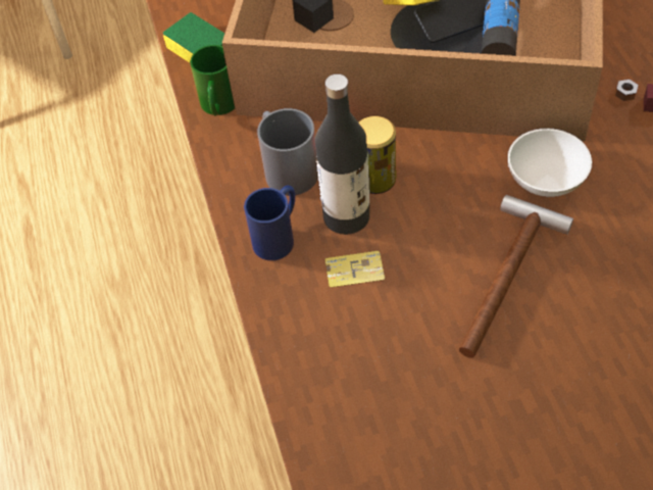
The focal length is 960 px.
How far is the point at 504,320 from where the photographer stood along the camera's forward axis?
4.659ft

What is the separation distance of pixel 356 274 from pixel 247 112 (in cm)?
39.1

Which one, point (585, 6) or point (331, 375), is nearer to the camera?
point (331, 375)

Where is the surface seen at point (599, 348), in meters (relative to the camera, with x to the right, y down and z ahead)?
(0.392, 0.149, 1.383)

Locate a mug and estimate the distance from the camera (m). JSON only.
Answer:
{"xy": [274, 232], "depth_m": 1.449}

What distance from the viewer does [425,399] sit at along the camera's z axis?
1.354 m

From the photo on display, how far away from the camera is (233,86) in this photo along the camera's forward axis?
64.42 inches

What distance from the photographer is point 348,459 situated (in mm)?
1309

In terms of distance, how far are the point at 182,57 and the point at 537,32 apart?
0.657 metres

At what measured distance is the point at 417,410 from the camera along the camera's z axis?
1.344 metres

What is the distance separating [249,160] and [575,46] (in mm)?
628

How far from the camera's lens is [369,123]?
149.9 centimetres

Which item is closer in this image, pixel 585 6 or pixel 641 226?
pixel 641 226

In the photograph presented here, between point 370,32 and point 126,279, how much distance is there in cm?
99.7

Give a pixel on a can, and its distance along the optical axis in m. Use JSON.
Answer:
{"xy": [381, 153], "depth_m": 1.486}

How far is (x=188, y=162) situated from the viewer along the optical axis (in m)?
2.644

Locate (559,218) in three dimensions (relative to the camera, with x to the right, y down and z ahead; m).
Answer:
(0.360, -0.040, 1.488)

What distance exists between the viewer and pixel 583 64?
147.6cm

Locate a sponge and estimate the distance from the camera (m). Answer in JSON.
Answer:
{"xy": [191, 36], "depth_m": 1.764}
